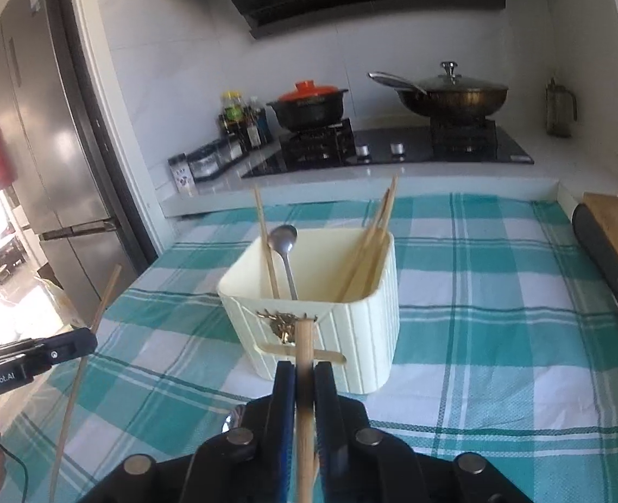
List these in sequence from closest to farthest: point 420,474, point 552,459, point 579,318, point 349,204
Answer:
point 420,474 → point 552,459 → point 579,318 → point 349,204

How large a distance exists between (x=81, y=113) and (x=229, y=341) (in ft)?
2.677

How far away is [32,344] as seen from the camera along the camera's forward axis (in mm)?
191

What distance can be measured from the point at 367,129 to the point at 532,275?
0.892 m

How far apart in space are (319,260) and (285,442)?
30.7 centimetres

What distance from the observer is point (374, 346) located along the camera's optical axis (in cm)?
28.8

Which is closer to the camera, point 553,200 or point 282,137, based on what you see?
point 553,200

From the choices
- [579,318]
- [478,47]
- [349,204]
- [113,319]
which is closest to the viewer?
[579,318]

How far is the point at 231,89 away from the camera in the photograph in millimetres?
1247

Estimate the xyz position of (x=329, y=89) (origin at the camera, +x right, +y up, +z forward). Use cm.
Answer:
(6.2, 47.3, 89.6)

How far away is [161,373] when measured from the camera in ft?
1.311

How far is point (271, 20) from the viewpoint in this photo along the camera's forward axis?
3.217ft

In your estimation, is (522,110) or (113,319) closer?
(113,319)

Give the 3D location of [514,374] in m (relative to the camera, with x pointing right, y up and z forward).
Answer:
(0.216, -0.123, 0.283)

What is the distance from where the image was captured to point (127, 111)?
78.4 cm

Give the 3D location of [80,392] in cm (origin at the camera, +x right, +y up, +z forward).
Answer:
(-34.9, -20.6, 38.7)

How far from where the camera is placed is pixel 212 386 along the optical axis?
0.368 metres

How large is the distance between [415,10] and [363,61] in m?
0.282

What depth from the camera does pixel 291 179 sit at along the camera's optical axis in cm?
79.7

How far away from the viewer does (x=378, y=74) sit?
0.588 meters

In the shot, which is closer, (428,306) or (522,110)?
(428,306)

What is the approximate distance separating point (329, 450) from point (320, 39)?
128.8 centimetres

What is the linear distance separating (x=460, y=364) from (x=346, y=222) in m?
0.391
